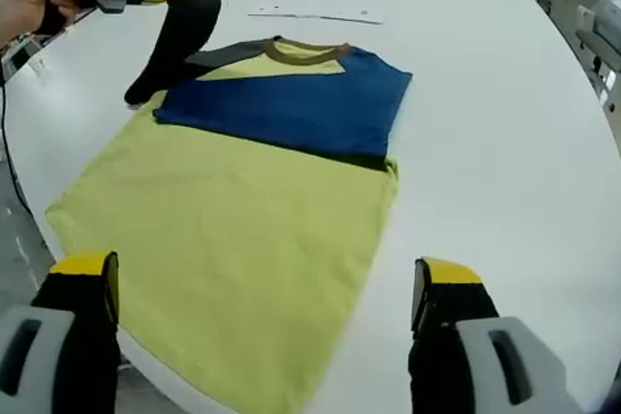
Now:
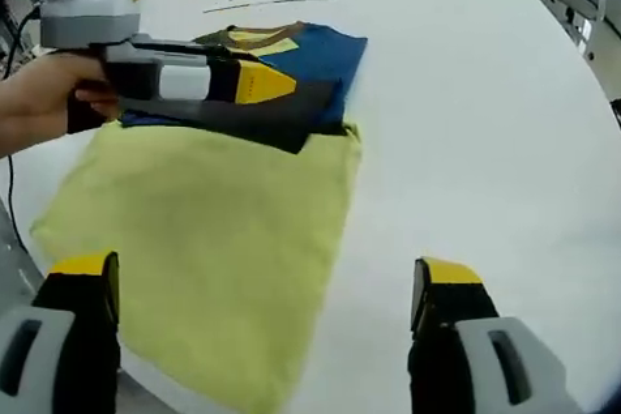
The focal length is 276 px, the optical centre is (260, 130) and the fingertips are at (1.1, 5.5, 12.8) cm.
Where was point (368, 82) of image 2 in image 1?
[410, 120]
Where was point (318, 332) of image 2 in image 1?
[340, 356]
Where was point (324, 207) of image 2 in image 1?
[357, 236]
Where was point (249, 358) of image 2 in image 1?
[265, 371]
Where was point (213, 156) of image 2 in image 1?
[250, 167]
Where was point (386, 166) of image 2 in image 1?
[418, 206]
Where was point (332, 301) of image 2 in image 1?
[356, 328]
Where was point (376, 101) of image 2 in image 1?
[415, 138]
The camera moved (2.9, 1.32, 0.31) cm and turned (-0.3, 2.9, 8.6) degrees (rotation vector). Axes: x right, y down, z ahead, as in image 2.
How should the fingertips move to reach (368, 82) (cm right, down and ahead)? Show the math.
Match in image 1: (410, 120)
Lens distortion: too large to triangulate
Depth by eye ≈ 27.0 cm
Right of the camera ≈ 11.2 cm
Down from the camera ≈ -4.9 cm
Offset = (right, down, depth) - fingertips = (11.2, -4.9, 27.0) - (1.1, 5.5, 12.8) = (10.1, -10.4, 14.2) cm
Between the fingers? no
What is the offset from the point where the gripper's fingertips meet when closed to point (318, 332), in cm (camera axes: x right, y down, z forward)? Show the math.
Match in image 1: (340, 356)
Lens distortion: too large to triangulate
Depth by eye ≈ 13.5 cm
Right of the camera ≈ 3.6 cm
Down from the camera ≈ 12.5 cm
Offset = (right, down, depth) - fingertips = (3.6, 12.5, 13.5) - (1.1, 5.5, 12.8) = (2.5, 7.0, 0.7) cm
Between the fingers? no
